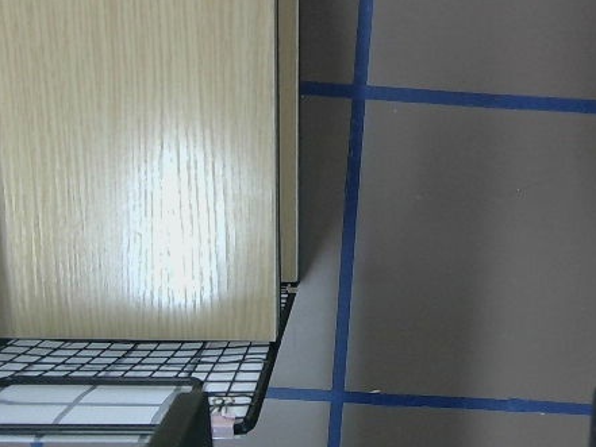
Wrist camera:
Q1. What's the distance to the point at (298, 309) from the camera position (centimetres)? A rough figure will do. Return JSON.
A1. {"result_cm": 48}

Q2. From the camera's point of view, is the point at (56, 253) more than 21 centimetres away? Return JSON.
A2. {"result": true}

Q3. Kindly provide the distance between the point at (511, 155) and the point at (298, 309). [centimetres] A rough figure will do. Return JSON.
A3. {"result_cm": 20}

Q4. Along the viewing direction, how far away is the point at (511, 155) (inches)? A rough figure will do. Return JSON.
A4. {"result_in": 18}

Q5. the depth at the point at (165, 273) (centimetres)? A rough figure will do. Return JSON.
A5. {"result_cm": 40}

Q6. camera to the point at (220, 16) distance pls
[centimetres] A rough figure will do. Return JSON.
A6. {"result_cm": 40}

